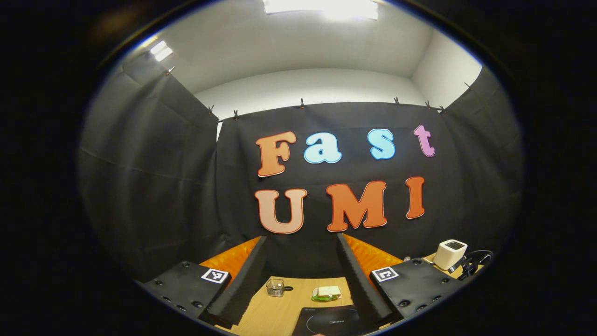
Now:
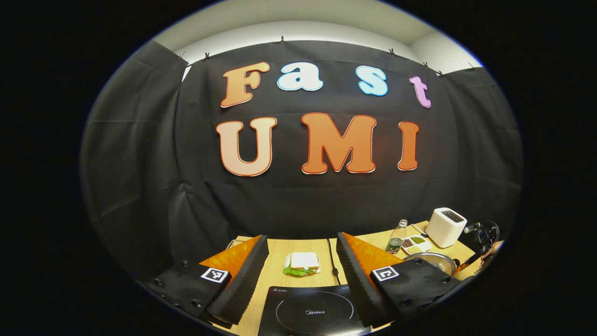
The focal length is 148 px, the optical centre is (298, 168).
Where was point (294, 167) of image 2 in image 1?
[321, 226]
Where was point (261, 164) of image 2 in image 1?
[295, 225]
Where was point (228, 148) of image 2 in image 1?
[266, 212]
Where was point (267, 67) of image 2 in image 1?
[293, 138]
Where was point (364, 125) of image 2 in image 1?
[376, 189]
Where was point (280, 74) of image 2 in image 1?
[305, 146]
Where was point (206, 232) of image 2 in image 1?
hidden
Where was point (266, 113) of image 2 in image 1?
[297, 185]
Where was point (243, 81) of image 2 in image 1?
[275, 152]
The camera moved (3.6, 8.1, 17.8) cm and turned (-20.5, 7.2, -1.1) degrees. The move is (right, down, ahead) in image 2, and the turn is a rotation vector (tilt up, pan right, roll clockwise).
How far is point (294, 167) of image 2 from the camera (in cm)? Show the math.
Match in image 1: (321, 226)
Lens distortion: too large to triangulate
Depth ~ 61.8 cm
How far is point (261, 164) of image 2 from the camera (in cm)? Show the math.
Match in image 1: (295, 225)
Lens distortion: too large to triangulate
Depth ~ 61.7 cm
